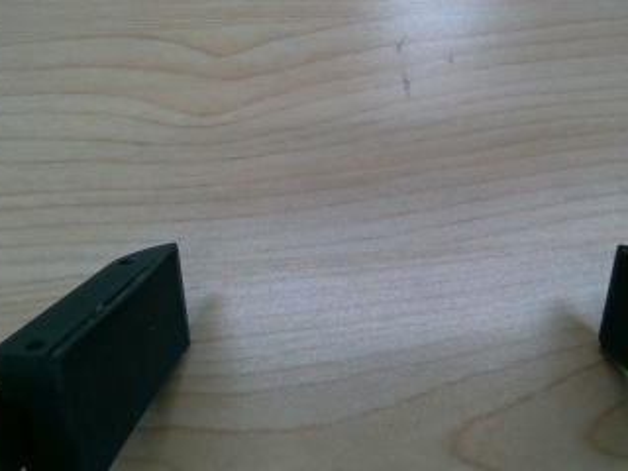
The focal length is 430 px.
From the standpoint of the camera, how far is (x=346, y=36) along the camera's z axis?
0.452ft

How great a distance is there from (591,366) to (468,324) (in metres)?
0.03

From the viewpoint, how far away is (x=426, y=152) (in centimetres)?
11.5

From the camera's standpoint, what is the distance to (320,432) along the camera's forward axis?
86mm

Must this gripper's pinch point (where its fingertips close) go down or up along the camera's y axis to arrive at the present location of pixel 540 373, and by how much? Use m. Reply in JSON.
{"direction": "down", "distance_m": 0.023}

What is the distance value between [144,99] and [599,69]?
0.14 meters

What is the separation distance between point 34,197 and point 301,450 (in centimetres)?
9.4

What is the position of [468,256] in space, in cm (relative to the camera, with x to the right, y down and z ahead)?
(3.8, 0.5, 10.1)

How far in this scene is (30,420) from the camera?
57 mm

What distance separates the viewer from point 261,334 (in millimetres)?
97

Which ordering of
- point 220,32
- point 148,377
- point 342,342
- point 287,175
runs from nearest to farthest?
1. point 148,377
2. point 342,342
3. point 287,175
4. point 220,32

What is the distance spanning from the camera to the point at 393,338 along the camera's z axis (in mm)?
93

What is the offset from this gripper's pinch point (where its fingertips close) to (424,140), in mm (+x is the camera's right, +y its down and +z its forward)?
(10, -33, 6)

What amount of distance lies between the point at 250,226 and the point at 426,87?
0.07 metres

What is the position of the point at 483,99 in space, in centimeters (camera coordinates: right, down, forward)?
(5.1, -4.1, 12.2)

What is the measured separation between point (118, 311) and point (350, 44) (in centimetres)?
10.9

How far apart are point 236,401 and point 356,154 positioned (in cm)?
6.9

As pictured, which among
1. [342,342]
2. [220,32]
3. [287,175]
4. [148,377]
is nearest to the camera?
[148,377]

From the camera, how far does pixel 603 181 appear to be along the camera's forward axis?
0.11 m

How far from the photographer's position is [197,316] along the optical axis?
0.327ft

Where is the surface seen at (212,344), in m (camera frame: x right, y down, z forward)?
(-0.022, 0.024, 0.097)

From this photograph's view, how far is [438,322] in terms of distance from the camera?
0.309ft

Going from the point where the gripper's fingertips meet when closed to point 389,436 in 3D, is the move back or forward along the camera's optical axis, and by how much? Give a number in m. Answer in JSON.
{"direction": "back", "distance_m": 0.026}

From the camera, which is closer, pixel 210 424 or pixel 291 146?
pixel 210 424

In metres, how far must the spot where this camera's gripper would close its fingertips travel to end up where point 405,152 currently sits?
0.03

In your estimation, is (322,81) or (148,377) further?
(322,81)
